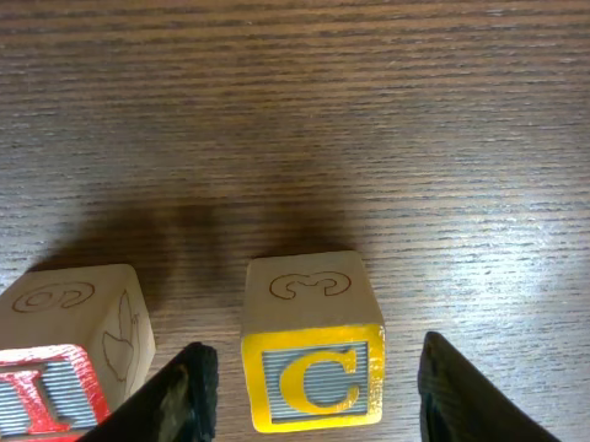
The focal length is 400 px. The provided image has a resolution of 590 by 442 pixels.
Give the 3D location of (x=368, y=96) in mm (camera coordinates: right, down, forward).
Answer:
(17, -28, 90)

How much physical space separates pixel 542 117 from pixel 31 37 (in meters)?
0.12

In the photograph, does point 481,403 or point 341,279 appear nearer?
point 481,403

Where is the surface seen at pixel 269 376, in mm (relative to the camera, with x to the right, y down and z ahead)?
(-5, 33, 84)

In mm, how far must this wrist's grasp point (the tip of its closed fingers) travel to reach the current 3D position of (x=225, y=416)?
54

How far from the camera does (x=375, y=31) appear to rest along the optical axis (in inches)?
3.32

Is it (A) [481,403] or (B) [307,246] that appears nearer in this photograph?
(A) [481,403]

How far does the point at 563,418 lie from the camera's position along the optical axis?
0.14m

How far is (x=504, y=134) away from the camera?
9.5 cm

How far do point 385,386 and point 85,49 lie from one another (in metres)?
0.12

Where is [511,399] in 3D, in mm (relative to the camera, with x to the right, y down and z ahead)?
(74, 61, 134)

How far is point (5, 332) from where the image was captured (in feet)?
0.27

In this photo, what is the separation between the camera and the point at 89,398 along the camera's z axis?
85 mm

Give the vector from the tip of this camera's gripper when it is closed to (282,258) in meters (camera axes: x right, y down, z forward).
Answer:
(-0.005, -0.024, 0.010)

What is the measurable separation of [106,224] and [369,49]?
0.07 metres

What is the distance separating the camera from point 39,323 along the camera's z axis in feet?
0.28

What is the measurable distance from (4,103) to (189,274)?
2.25 inches

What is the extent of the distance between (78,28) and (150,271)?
2.32 inches

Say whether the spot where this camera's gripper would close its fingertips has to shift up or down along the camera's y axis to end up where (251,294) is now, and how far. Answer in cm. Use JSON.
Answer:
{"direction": "up", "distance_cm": 1.7}

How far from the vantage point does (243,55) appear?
8.6 centimetres

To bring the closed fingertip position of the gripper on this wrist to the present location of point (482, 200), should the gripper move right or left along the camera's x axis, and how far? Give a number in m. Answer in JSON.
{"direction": "right", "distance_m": 0.047}

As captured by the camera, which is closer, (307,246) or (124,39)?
(124,39)

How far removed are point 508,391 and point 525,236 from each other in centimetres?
5.9

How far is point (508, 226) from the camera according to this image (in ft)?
0.34

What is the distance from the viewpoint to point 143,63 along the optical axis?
8.6 centimetres
